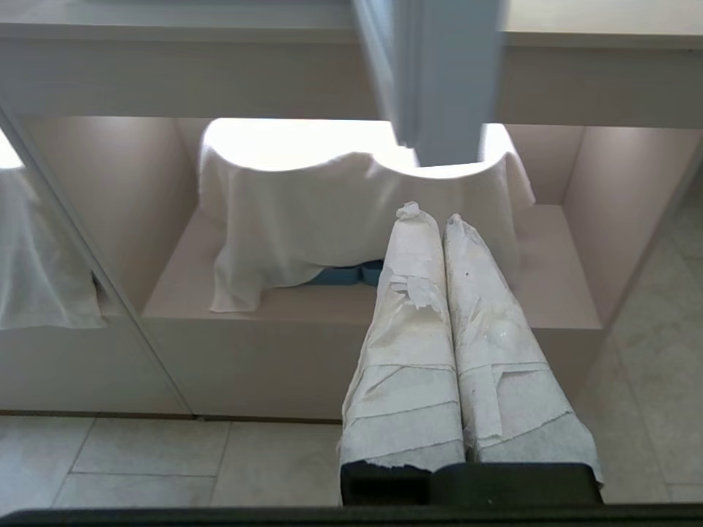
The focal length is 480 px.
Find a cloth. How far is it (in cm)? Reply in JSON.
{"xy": [307, 181], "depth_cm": 73.9}
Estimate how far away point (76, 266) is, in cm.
82.2
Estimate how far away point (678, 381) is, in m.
1.207
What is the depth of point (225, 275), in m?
0.839
